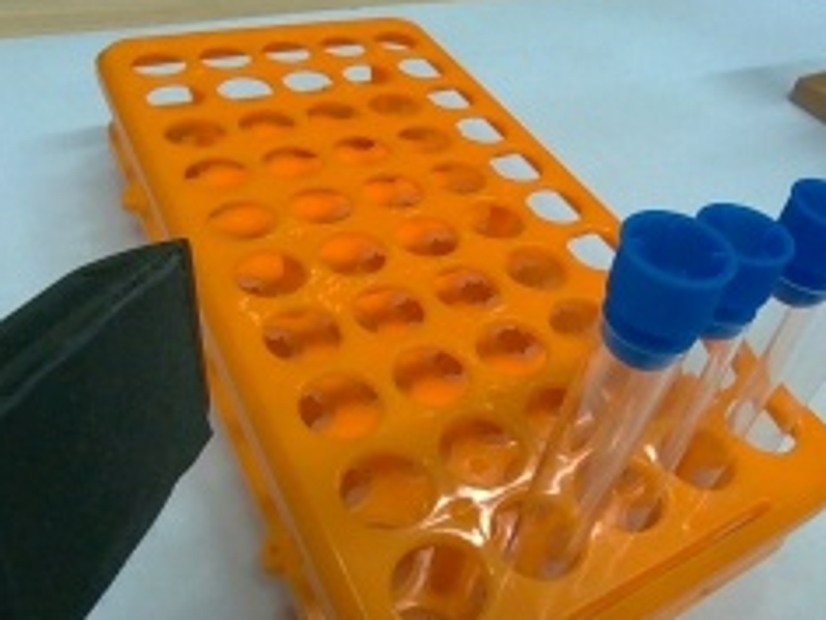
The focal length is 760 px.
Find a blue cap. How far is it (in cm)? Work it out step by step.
Pixel: (757, 236)
Edge pixels: (744, 209), (751, 321)
Apparent size = √((751 - 744)² + (321 - 209)²) = 112 px
True size ≈ 1.8 cm
Distance = focal length × true size / apparent size = 760 × 1.8 / 112 = 12.2 cm
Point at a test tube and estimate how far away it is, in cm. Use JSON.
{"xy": [670, 267], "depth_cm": 10.7}
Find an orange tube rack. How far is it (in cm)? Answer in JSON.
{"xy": [393, 229], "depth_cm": 21.5}
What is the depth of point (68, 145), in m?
0.291
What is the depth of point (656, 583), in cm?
15.1
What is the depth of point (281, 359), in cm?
17.4
